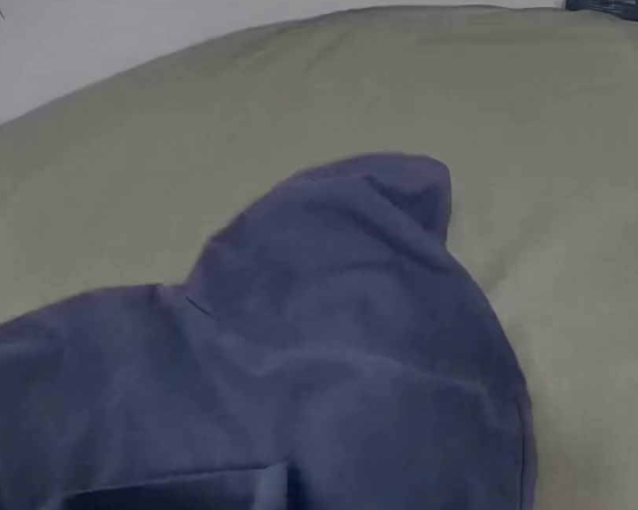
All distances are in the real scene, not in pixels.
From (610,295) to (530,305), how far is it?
47 millimetres

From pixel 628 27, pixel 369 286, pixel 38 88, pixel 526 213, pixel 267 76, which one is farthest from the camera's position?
pixel 38 88

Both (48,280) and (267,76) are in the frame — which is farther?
(267,76)

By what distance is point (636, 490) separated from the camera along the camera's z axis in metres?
0.13

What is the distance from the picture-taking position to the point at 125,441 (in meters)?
0.19

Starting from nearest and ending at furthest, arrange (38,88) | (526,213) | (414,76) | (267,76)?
1. (526,213)
2. (414,76)
3. (267,76)
4. (38,88)

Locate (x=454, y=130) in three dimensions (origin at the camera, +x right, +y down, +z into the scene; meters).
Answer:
(0.105, -0.105, 0.346)

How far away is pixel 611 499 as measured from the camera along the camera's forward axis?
0.433 ft

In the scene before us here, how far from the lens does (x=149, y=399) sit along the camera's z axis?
0.676ft

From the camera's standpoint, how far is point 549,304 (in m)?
0.21

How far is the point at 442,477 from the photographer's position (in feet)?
0.47

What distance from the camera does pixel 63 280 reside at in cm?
31.5

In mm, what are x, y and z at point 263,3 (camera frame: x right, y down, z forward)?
(-120, -508, 821)

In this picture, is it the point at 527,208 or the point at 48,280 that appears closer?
the point at 527,208

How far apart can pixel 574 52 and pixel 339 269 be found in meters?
0.48

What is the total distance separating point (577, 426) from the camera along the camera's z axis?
0.16 metres

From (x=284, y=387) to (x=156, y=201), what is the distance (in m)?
0.23

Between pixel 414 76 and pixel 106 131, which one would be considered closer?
pixel 414 76

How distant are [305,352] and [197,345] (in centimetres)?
6.1

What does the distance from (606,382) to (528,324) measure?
0.157 ft

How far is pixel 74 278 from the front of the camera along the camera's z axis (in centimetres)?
31.2

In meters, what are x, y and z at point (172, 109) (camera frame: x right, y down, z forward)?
(-0.180, -0.186, 0.530)

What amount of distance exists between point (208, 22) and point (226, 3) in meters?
0.06
